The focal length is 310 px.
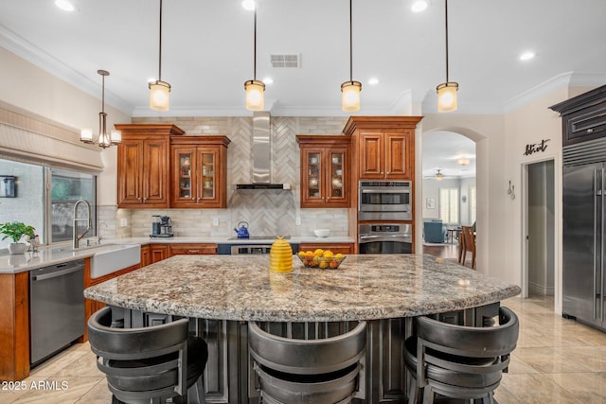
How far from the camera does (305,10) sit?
2.59 metres

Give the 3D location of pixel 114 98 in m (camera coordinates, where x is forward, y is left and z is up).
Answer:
(4.50, 2.76, 1.51)

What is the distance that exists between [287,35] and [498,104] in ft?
12.4

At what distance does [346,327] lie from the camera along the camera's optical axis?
1.67 m

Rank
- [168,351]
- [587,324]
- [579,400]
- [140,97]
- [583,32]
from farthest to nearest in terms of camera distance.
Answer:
[140,97], [587,324], [583,32], [579,400], [168,351]

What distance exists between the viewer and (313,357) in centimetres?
116

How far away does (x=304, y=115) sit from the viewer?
501cm

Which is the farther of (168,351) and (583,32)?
(583,32)

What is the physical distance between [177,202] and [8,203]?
188cm

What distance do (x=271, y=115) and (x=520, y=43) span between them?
332cm

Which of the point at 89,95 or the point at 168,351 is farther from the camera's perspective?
the point at 89,95

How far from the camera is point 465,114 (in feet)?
16.2

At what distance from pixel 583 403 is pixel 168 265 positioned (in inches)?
125

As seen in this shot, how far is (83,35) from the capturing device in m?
2.95

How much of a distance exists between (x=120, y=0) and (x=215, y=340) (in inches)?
105

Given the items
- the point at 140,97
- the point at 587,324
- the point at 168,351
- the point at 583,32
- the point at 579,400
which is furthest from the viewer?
the point at 140,97

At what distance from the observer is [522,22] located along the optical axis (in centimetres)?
274

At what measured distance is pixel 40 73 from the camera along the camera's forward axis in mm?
3305

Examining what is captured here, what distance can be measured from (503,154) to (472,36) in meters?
2.71

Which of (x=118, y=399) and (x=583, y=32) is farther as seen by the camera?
(x=583, y=32)

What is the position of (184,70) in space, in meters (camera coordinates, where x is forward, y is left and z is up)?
(3.69, 1.42, 1.58)

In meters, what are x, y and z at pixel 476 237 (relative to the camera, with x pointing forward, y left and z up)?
(5.29, -2.98, -0.62)

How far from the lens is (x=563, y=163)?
379 cm
